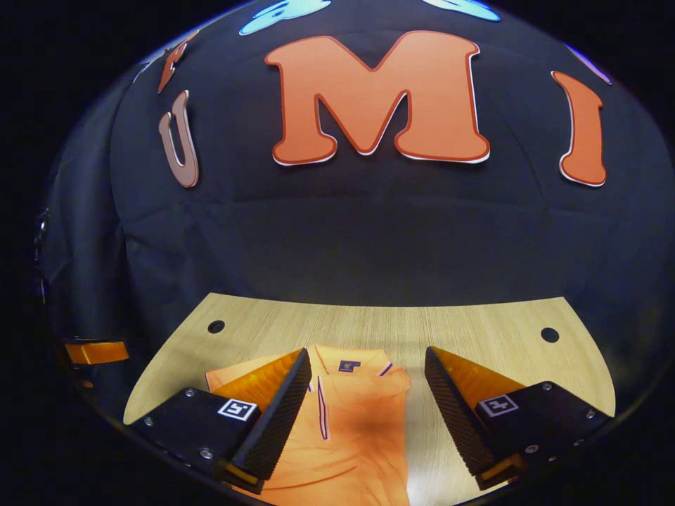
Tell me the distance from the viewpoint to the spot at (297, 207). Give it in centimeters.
The depth is 40.6 centimeters.
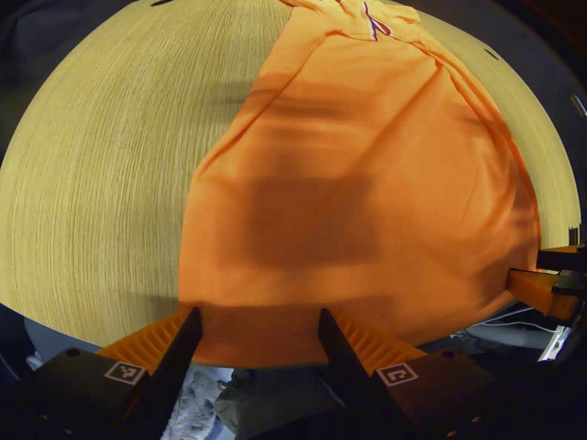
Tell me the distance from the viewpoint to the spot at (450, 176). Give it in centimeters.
The depth is 18.2 centimeters.
